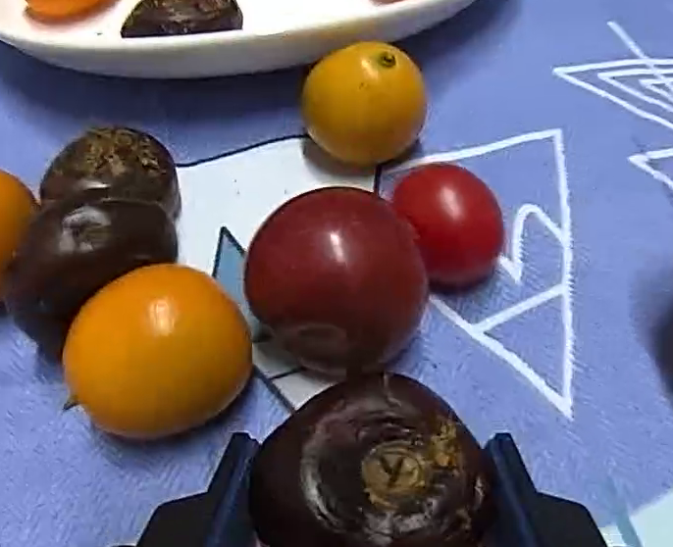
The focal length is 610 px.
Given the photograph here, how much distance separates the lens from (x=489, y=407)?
134 millimetres

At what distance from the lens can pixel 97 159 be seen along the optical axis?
0.154 m

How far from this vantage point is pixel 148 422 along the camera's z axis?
114 mm

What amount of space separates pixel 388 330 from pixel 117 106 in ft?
0.461

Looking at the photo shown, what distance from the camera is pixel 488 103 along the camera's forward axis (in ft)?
0.653

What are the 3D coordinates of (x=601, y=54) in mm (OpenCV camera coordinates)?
(108, -92, 220)

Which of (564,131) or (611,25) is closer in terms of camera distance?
(564,131)

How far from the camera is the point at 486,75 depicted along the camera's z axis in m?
0.208

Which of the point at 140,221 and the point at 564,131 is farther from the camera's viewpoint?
the point at 564,131

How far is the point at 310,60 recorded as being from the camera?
0.611 feet

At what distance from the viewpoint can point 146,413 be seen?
0.371 feet

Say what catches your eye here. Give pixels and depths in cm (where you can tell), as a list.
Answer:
- dark brown water chestnut (372,505)
- yellow-orange fruit (364,104): 15.8 cm
- small red tomato (449,223): 14.1 cm
- dark red tomato (335,279): 11.7 cm

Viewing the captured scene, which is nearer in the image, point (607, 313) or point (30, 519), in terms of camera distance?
point (30, 519)

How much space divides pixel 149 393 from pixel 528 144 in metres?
0.140

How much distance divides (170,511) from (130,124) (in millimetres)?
145

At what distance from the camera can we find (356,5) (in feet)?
0.747

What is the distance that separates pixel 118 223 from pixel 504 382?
0.096 meters

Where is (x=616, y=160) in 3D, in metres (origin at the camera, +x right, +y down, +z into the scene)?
(0.092, -0.039, 0.183)
